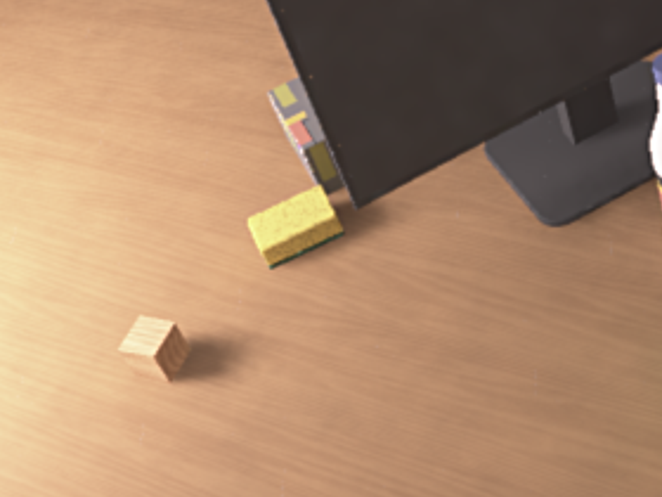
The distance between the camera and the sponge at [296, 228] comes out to 1.38 m.
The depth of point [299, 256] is 1.40 m.
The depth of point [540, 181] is 1.35 m.
